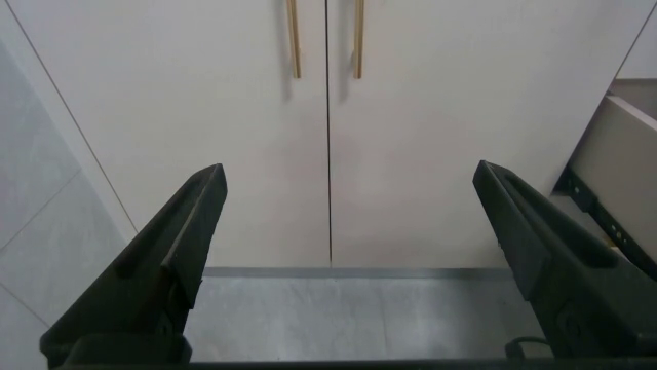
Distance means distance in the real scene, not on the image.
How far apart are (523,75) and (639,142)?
0.591 feet

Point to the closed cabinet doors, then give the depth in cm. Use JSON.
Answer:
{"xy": [329, 123], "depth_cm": 54.1}

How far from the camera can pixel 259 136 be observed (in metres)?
0.56

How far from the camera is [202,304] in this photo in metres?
0.85

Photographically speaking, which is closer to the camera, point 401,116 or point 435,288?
point 401,116

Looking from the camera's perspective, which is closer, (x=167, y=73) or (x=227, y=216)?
(x=167, y=73)

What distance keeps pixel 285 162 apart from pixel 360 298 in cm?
44.8

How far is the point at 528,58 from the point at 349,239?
0.46 m

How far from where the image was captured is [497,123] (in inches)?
21.11

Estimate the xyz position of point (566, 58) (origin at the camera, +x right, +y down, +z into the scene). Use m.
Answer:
(0.331, -0.181, 0.466)

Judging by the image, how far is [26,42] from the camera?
464 mm

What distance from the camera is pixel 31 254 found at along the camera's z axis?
517 mm

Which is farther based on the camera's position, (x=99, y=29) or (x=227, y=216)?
(x=227, y=216)

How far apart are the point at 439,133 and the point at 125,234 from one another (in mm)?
662

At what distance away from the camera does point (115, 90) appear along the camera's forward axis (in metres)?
0.51

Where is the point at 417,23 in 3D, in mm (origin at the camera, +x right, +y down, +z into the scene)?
(117, -216, 439)

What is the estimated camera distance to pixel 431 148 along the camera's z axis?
1.865 feet

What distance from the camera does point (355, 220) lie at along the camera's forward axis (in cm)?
68.8
